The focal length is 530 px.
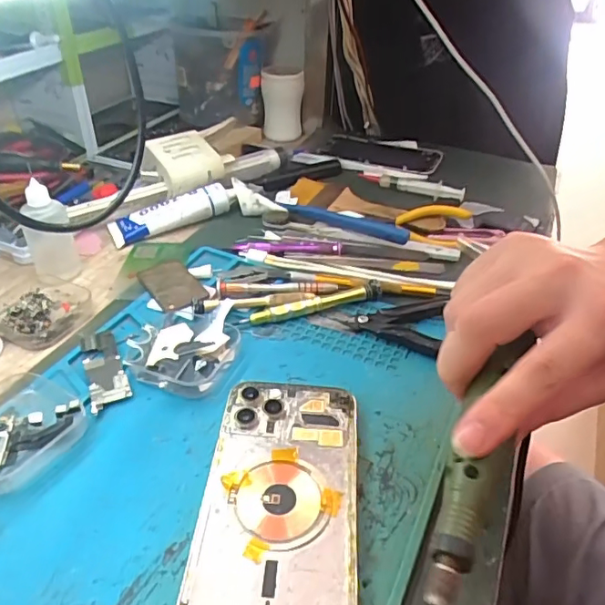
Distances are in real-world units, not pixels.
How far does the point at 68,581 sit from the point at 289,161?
1.511ft

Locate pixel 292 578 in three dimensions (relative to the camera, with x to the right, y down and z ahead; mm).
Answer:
(-4, 125, 244)

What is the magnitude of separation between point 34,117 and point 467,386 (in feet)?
1.90

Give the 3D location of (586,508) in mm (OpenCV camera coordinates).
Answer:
(294, 214, 562)

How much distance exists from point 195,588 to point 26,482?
0.11 meters

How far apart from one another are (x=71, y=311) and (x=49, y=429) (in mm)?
124

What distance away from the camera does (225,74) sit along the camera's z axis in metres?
0.65

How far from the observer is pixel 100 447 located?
0.30 metres

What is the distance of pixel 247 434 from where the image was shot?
0.31 m

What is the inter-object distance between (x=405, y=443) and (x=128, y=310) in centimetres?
22.3

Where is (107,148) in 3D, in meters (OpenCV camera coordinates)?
(-0.229, -0.181, 0.619)

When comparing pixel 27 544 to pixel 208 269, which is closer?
pixel 27 544

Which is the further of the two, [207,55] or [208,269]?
[207,55]

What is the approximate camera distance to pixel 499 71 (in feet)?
1.94

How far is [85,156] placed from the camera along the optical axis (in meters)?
0.59

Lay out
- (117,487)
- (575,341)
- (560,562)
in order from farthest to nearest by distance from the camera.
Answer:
(560,562) > (117,487) > (575,341)

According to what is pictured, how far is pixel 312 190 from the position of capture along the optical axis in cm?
55.5

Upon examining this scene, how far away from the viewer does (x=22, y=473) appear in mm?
282

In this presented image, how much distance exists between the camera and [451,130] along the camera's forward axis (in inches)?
29.28

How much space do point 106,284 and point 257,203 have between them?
16.5 cm

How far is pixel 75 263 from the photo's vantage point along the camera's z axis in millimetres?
453

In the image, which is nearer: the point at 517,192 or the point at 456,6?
the point at 456,6

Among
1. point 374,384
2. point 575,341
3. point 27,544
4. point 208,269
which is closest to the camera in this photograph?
point 575,341
